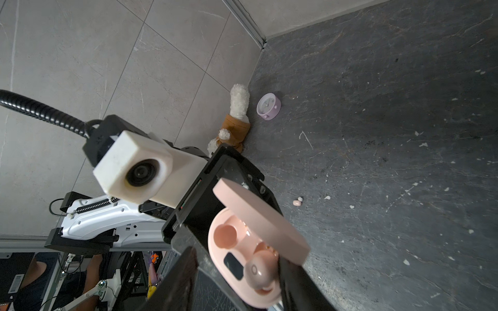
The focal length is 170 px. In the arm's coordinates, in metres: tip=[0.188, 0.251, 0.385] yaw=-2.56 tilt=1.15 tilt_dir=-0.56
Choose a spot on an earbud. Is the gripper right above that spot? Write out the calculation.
Earbud: at (261, 267)
Going straight down, the gripper lands at: (249, 255)
Error right in the picture ≈ 0.008 m
Error up in the picture ≈ -0.005 m
Picture right, in the arm's axes = (cos(yaw), sin(yaw)) = (cos(-2.56), sin(-2.56)) = (-0.836, -0.549)
Picture up, in the arm's axes = (-sin(yaw), cos(yaw)) = (0.549, -0.836)
Move = error right × picture right + error up × picture up = 0.008 × (-0.836, -0.549) + (-0.005) × (0.549, -0.836) = (-0.009, 0.000) m
New position = tip + move = (0.188, 0.251) + (-0.009, 0.000) = (0.179, 0.251) m
Distance to move = √((-0.009)² + 0.000²) = 0.009 m
Lined up (within 0.02 m)? 0.009 < 0.02, so yes
